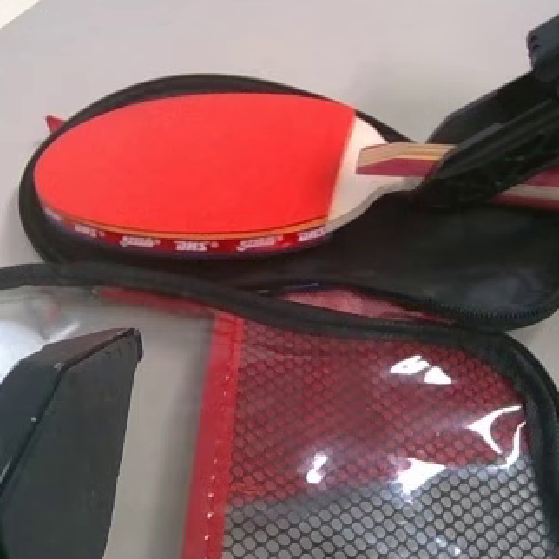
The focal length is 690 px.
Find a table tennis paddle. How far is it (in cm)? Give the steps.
Position in the image: (209, 172)
Edges: (35, 182), (432, 164)
Size in pixels = √((432 - 35)² + (182 - 164)²) = 397 px
Actual size ≈ 18.2 cm
Depth = focal length × actual size / size in pixels = 690 × 18.2 / 397 = 31.6 cm
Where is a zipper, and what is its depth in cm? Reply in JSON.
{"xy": [243, 302], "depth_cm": 27.1}
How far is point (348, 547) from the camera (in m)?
0.20
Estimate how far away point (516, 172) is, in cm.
27.1
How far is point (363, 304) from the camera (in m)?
0.27
